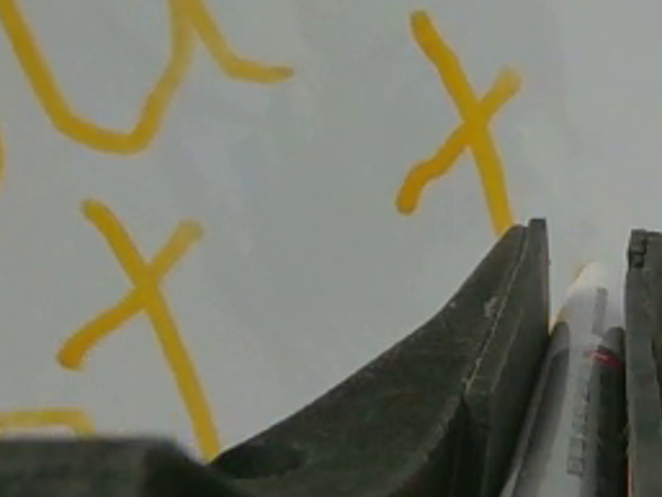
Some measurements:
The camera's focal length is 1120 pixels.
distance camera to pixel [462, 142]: 19.3 centimetres.
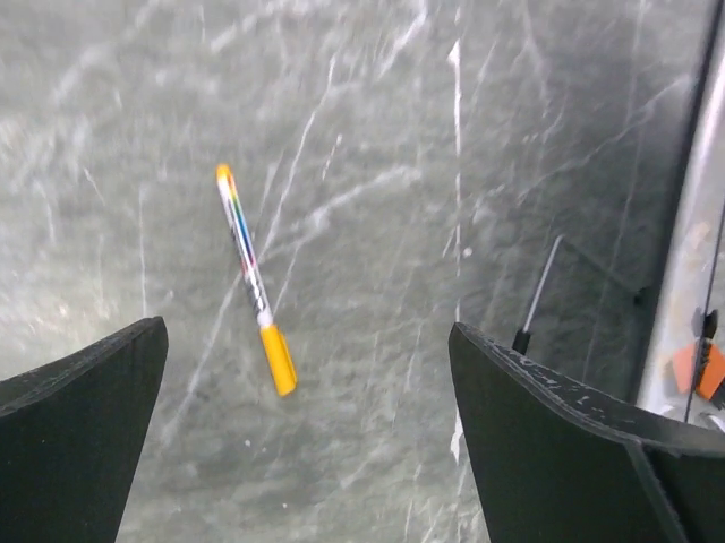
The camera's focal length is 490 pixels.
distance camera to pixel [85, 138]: 27.1 centimetres.
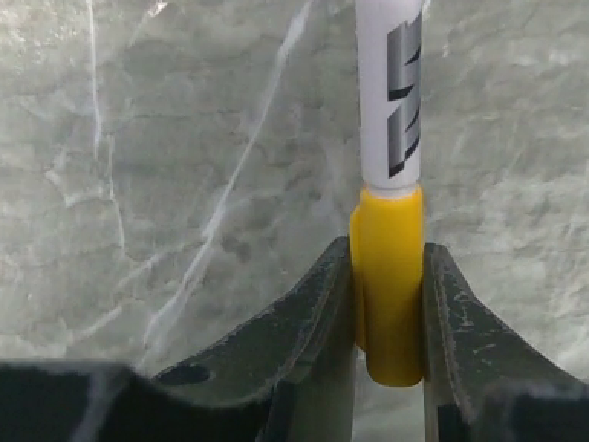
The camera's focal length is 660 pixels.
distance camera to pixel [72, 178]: 16.5 centimetres.
